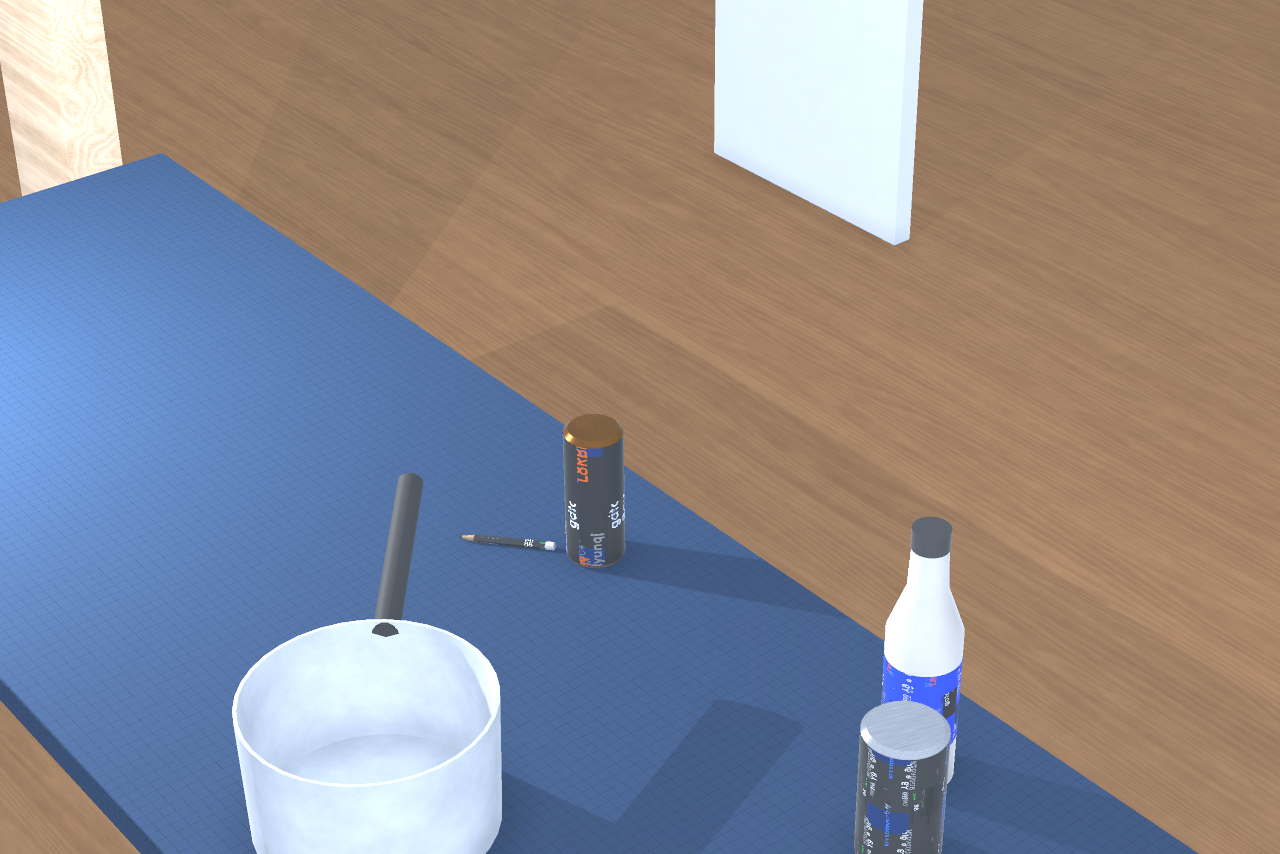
In camera coordinates, the can at 902,780 has a depth of 171 cm.
In this image, the pencil at 510,541 is behind the bottle at 926,631 by roughly 36 cm.
The distance from the camera to the spot at pixel 340,821 is 170 cm.
The spot at pixel 894,570 and the pencil at 510,541 sit about 145 cm from each other.
